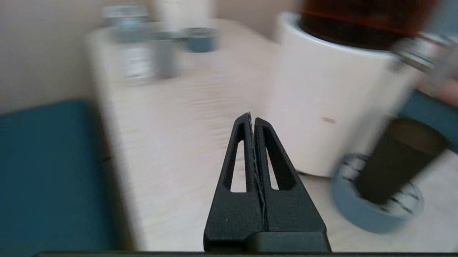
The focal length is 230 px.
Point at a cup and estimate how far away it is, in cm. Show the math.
Location: (393, 164)
Edge pixels: (357, 190), (428, 125)
Span in the image = sqrt((428 - 357)^2 + (190 - 125)^2) = 96 px
True span: about 13.5 cm
Depth = focal length * true span / span in the image = 230 * 13.5 / 96 = 32.3 cm
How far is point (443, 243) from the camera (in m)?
0.36
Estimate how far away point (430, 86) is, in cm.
28.3
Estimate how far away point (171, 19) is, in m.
0.94
